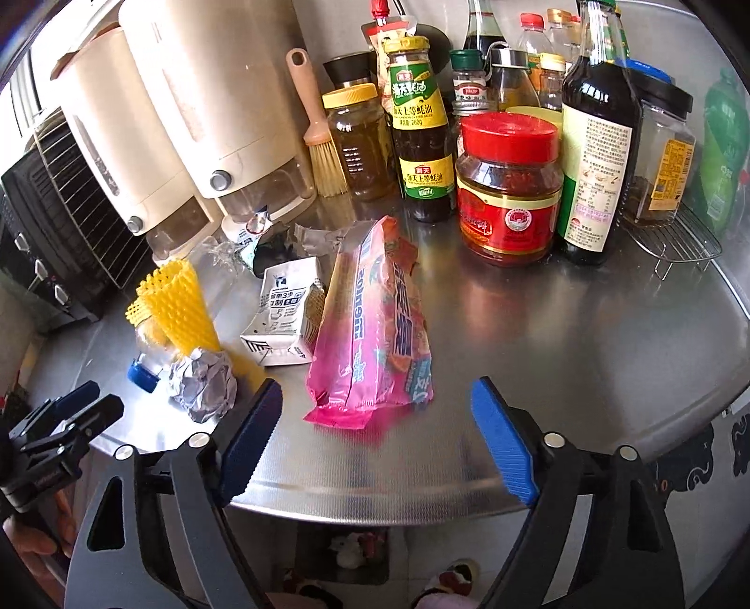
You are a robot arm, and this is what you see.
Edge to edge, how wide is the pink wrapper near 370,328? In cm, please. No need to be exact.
7 centimetres.
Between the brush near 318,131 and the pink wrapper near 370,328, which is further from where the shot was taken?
The brush.
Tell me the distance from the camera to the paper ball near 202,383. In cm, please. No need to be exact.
16 centimetres.
